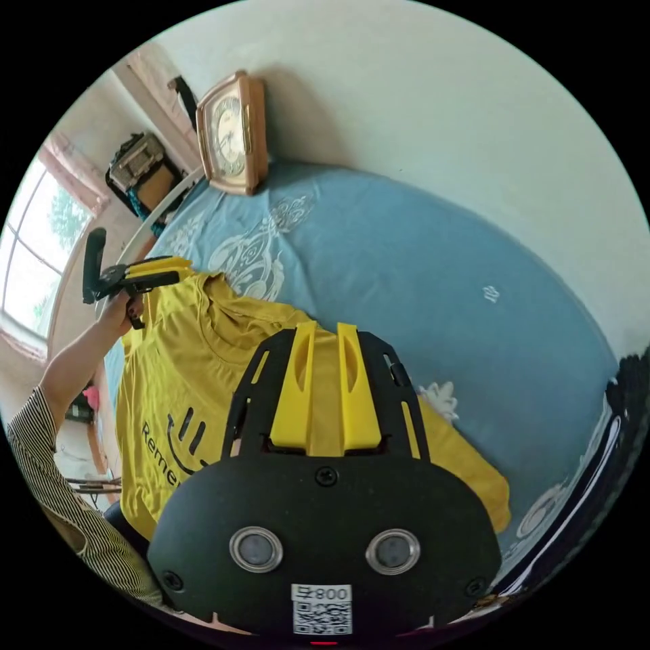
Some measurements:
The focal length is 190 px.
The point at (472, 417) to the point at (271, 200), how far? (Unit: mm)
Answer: It's about 536 mm.
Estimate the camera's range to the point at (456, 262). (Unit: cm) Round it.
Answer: Estimated at 22 cm.
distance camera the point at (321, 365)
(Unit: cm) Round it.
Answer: 22 cm, roughly.
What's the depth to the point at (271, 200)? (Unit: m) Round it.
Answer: Estimated at 0.37 m.
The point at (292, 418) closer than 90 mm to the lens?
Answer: Yep.
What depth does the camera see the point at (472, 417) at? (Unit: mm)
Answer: Roughly 164 mm from the viewpoint.
